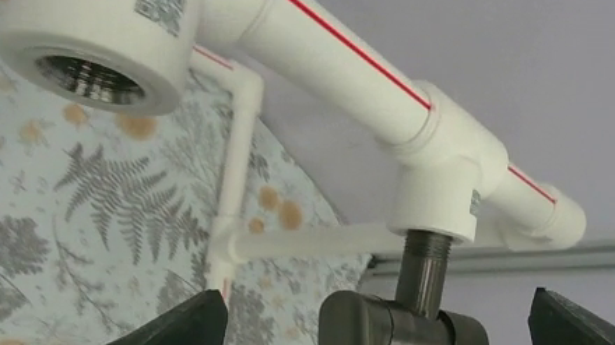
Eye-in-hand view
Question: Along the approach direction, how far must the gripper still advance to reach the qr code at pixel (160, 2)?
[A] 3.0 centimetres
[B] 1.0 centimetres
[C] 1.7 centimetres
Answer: [A]

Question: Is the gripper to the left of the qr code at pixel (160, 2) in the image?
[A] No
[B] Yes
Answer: [A]

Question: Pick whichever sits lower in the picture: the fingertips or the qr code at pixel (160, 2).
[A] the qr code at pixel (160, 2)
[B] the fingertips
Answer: [B]

